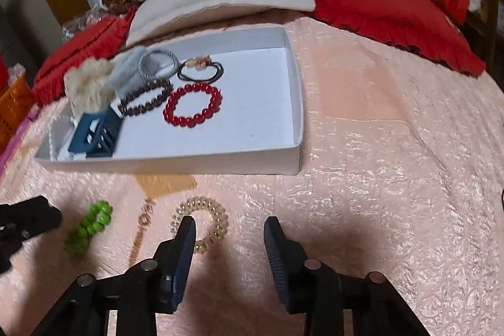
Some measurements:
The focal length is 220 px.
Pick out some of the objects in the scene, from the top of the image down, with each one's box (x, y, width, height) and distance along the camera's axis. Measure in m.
red pillow: [32, 6, 105, 99], 0.363 m
white cardboard box: [35, 26, 268, 149], 0.191 m
cream scrunchie: [64, 58, 51, 61], 0.273 m
black hair tie: [176, 61, 48, 23], 0.250 m
dark brown bead bracelet: [118, 79, 55, 37], 0.256 m
red bead bracelet: [163, 83, 59, 45], 0.212 m
blue hair claw clip: [68, 107, 55, 50], 0.202 m
rose gold bracelet: [129, 198, 26, 69], 0.167 m
green bead bracelet: [64, 200, 49, 55], 0.166 m

